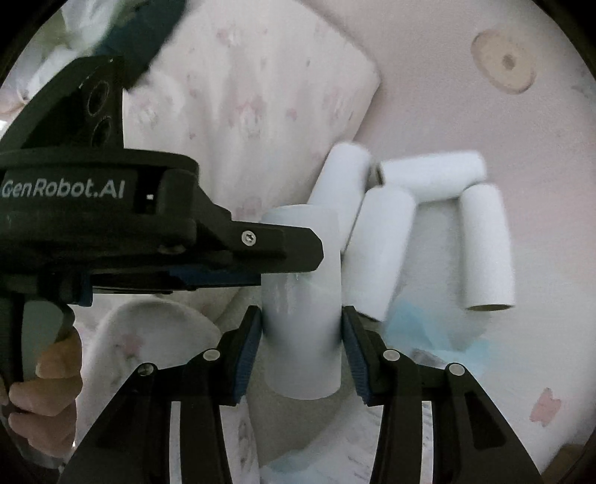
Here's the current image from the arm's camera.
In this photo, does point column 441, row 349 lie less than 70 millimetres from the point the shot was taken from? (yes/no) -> no
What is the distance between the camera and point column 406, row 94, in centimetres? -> 18.7 centimetres
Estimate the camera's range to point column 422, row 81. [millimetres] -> 165 millimetres
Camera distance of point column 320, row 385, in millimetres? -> 104 millimetres
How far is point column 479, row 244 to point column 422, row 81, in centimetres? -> 17.6 centimetres
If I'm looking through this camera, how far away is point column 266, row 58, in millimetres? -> 169 millimetres
